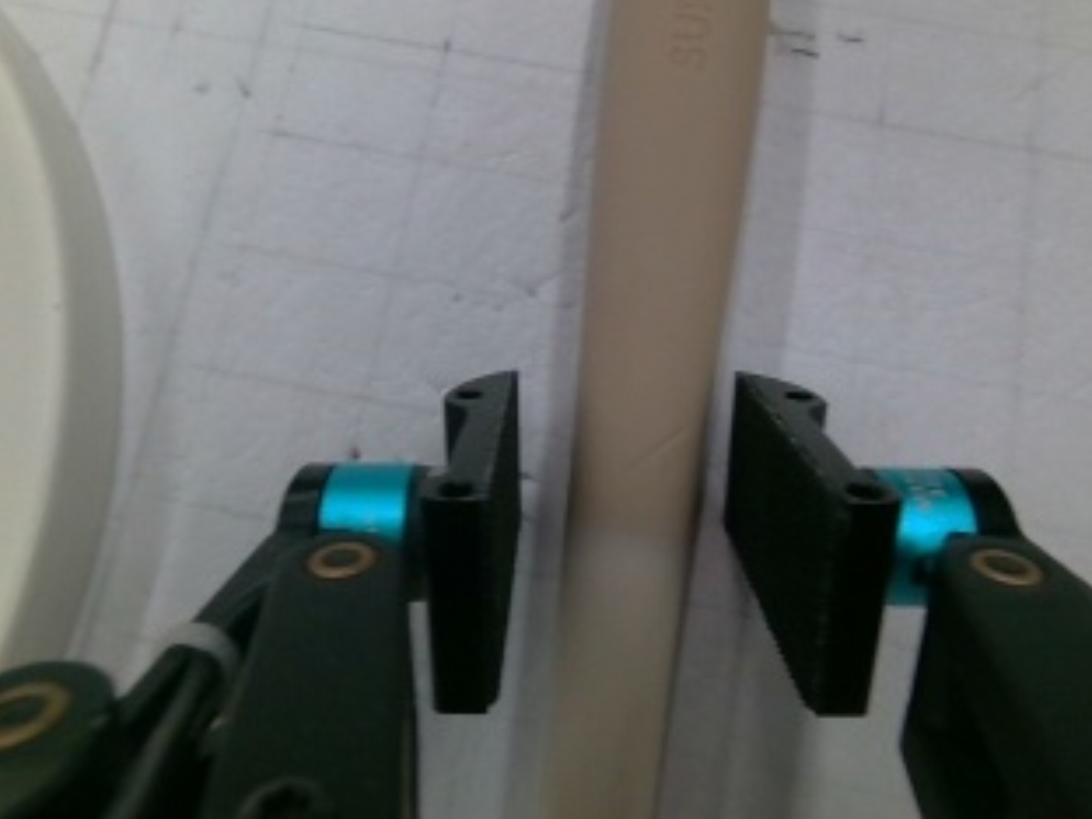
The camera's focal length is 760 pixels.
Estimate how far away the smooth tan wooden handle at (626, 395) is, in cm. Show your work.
Actual size ≈ 1.5 cm
Opposite edges: (578, 391), (703, 403)
Size in pixels = √((703 - 578)² + (403 - 391)²) = 126 px
Depth = focal length · actual size / size in pixels = 760 · 1.5 / 126 = 9.0 cm
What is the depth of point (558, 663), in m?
0.089
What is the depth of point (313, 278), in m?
0.117
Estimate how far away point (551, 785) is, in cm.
9.0
